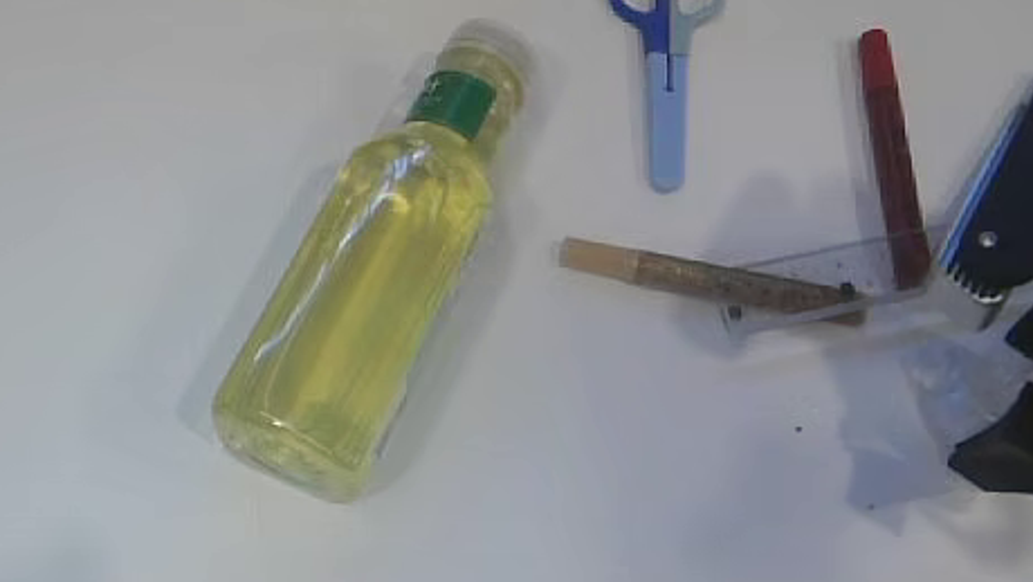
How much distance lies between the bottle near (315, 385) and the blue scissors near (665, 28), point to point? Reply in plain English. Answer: Roughly 25.8cm in a straight line.
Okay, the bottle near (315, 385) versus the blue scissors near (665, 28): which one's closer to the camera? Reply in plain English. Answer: It's the bottle.
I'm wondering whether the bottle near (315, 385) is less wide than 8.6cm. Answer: Yep
